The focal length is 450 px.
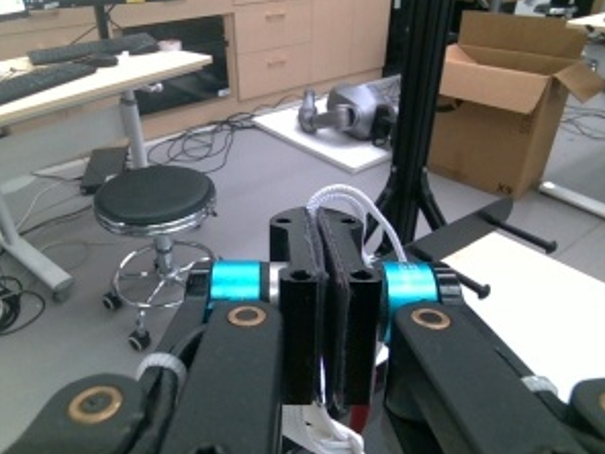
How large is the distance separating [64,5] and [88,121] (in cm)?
42.7

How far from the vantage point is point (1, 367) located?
118.3 cm

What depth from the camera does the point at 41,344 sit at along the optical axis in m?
1.257

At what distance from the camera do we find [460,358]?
0.063 metres

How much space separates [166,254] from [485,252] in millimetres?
946

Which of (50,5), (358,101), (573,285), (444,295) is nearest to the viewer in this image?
(444,295)

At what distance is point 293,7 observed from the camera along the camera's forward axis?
276.3 centimetres

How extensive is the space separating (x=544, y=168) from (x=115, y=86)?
1805 millimetres

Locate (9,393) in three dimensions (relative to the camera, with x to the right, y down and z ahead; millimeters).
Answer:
(-780, 444, 1117)

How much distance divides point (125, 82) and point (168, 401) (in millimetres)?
1356

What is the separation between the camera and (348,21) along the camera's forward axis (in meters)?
3.097

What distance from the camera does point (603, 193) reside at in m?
2.063

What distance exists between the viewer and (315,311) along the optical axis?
0.268ft

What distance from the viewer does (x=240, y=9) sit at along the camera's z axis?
8.334 ft

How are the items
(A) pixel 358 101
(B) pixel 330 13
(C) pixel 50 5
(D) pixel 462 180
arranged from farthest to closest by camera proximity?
(B) pixel 330 13
(A) pixel 358 101
(D) pixel 462 180
(C) pixel 50 5

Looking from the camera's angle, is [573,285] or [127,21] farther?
[127,21]

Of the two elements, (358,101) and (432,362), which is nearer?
(432,362)

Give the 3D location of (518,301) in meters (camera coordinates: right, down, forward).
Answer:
(0.241, 0.084, 0.515)

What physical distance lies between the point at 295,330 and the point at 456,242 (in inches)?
8.04

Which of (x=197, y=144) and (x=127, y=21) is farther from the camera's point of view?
(x=197, y=144)

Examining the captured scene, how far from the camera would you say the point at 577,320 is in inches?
19.42

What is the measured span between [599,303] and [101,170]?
7.000 feet

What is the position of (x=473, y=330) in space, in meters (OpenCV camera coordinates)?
(0.026, 0.016, 0.070)
